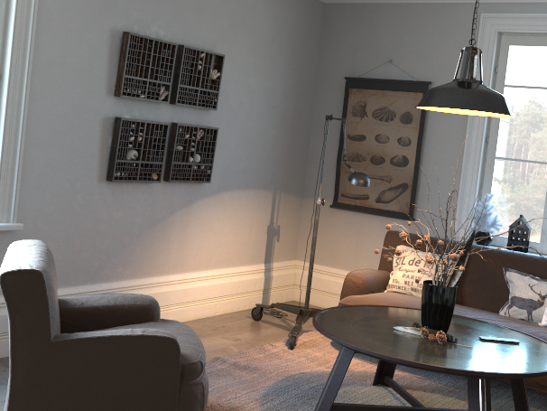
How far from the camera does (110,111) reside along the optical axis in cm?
505

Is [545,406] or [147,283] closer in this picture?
[545,406]

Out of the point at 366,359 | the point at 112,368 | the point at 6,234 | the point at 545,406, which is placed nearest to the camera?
the point at 112,368

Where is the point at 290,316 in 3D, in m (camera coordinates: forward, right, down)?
(6.52, 0.13, 0.89)

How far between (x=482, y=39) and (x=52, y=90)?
11.1ft

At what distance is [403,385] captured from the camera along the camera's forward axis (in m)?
4.97

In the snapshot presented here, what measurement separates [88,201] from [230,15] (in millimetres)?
1873

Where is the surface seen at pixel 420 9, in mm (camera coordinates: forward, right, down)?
(6531, 1201, -1606)

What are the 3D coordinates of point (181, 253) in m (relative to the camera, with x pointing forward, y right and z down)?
(5.86, -0.67, 0.35)

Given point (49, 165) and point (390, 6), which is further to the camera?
point (390, 6)

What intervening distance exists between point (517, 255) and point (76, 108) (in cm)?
310

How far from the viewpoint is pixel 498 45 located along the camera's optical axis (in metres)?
6.24

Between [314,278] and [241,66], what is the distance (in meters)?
2.04

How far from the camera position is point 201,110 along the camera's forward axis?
5.81 m

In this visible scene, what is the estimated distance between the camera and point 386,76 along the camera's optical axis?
6702 mm

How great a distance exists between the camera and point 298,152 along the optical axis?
6993mm

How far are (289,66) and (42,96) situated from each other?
2613mm

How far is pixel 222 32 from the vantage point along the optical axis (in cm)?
588

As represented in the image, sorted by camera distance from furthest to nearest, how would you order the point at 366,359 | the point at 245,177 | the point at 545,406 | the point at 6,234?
the point at 245,177
the point at 366,359
the point at 545,406
the point at 6,234

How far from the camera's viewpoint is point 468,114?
440 cm

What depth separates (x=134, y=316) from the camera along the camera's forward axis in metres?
3.97

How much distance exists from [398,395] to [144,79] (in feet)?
8.28

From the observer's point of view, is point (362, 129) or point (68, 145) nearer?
point (68, 145)
